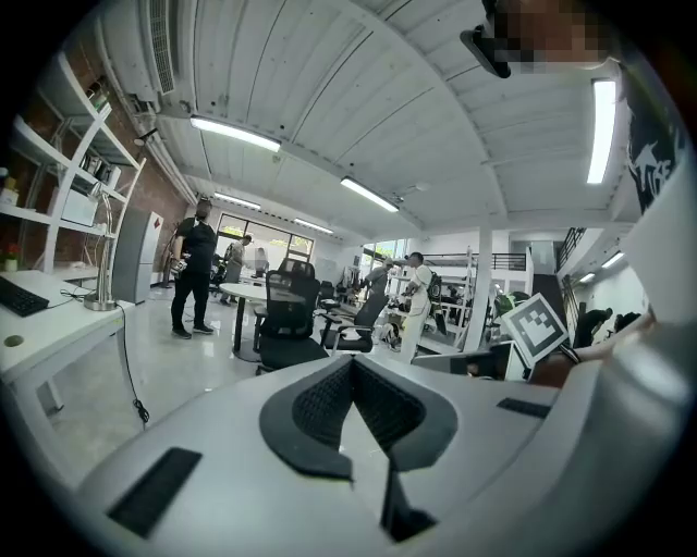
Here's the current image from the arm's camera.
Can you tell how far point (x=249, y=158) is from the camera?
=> 230 cm or so.
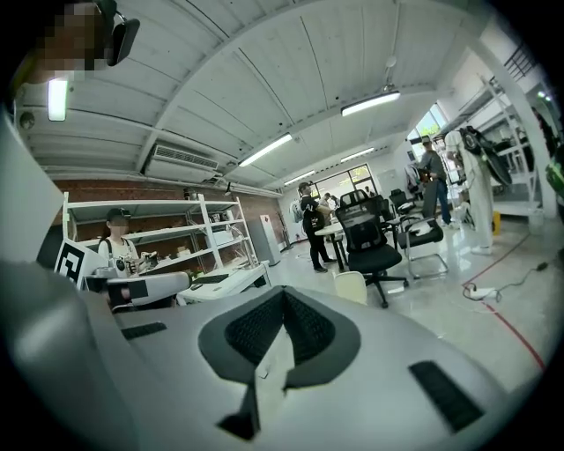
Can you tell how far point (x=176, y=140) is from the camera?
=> 170 cm or so.
